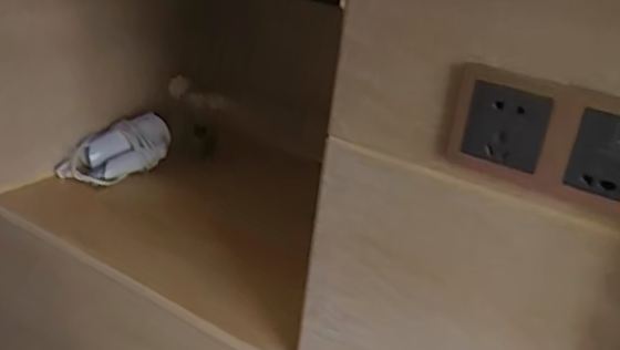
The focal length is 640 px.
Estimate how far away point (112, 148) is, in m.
1.25
